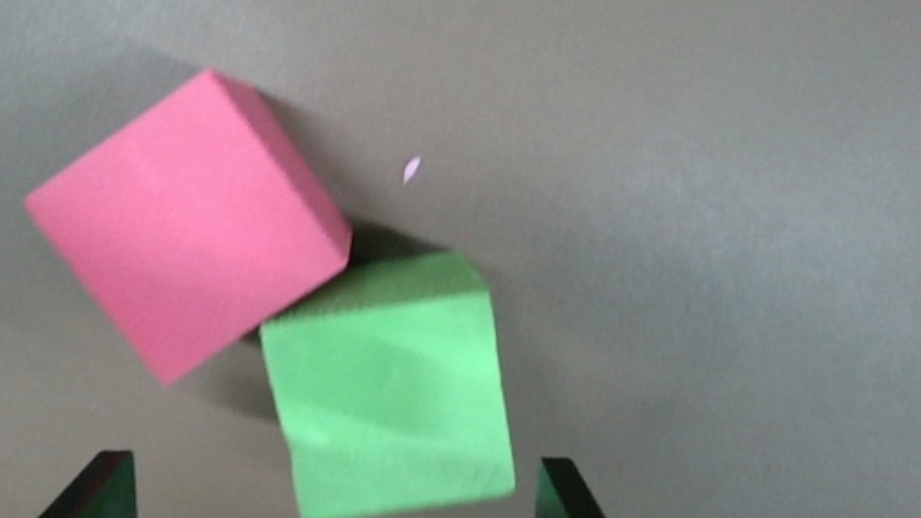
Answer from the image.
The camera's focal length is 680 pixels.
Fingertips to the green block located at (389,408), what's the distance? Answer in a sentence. Distance from the claw tips to the green block located at (389,408) is estimated at 3 centimeters.
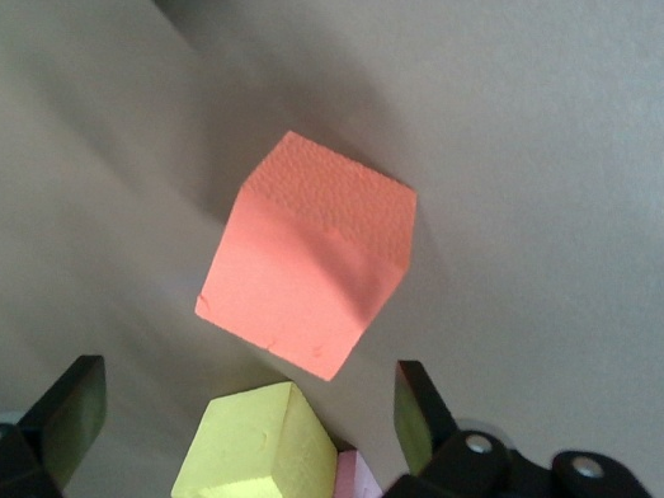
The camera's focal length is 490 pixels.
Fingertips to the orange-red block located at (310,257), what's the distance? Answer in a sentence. Distance from the claw tips to the orange-red block located at (310,257) is estimated at 5 centimeters.
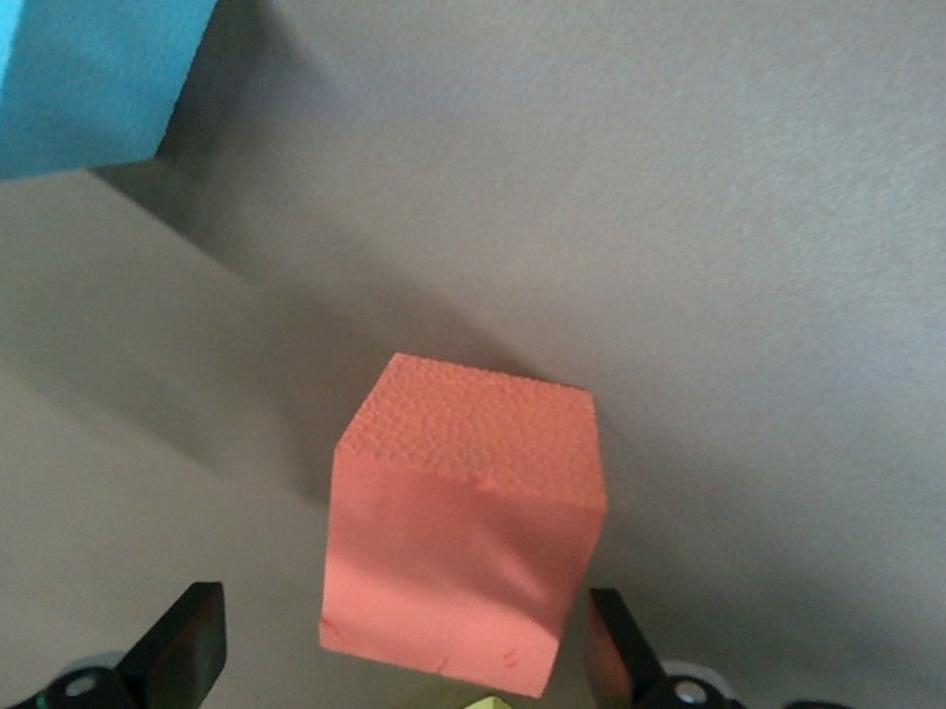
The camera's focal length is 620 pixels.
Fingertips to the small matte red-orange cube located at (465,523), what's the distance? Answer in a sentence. Distance from the claw tips to the small matte red-orange cube located at (465,523) is estimated at 5 centimeters.
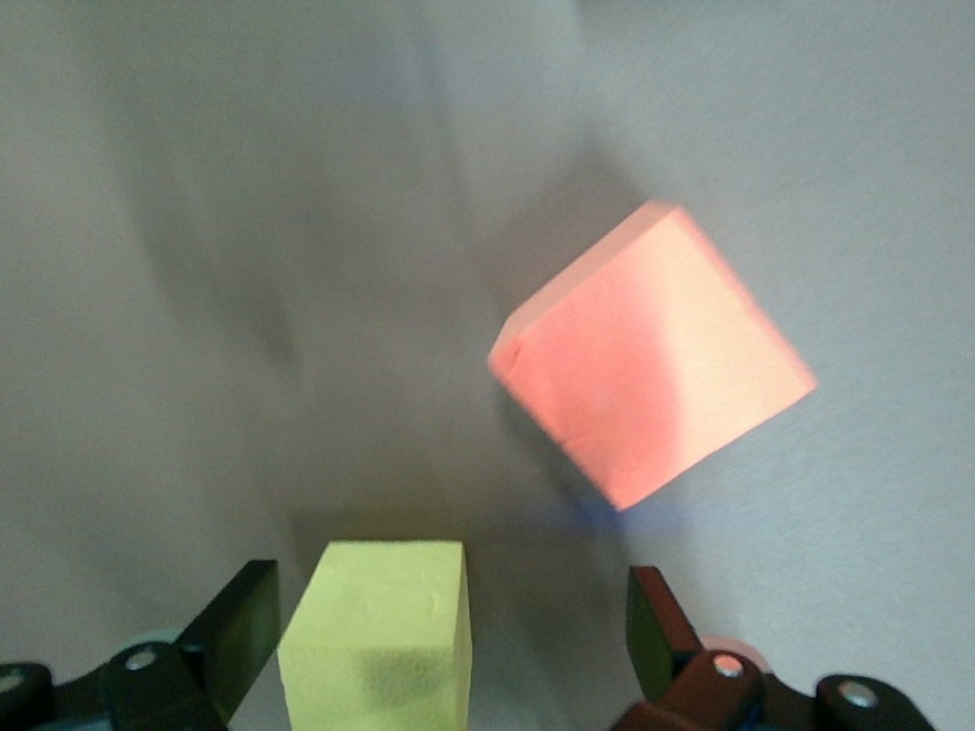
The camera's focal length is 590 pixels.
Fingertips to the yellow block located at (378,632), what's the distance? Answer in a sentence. Distance from the claw tips to the yellow block located at (378,632) is estimated at 4 centimeters.
